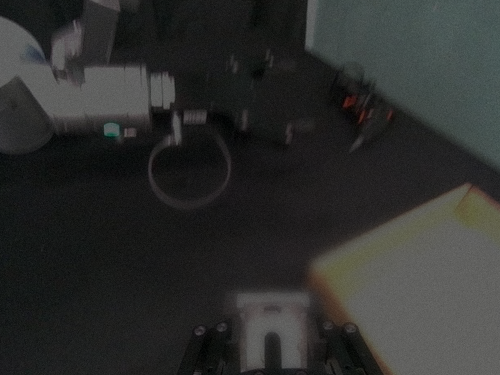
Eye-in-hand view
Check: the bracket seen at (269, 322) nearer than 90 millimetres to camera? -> No.
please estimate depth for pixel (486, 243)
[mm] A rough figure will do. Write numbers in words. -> Three hundred twenty-nine millimetres.
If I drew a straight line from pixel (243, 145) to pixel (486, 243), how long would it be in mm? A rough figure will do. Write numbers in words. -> Two hundred ninety-one millimetres.
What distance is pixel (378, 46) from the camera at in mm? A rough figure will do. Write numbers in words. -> Eight hundred thirty-eight millimetres.
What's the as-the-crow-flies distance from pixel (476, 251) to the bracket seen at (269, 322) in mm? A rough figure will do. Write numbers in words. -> Two hundred seventy-seven millimetres.
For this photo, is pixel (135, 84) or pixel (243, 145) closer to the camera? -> Pixel (135, 84).
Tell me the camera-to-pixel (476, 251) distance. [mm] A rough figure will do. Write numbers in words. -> Three hundred twenty-two millimetres.
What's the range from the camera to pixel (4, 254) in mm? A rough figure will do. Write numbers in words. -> Two hundred ninety-nine millimetres.
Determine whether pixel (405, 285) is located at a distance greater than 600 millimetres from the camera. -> No.
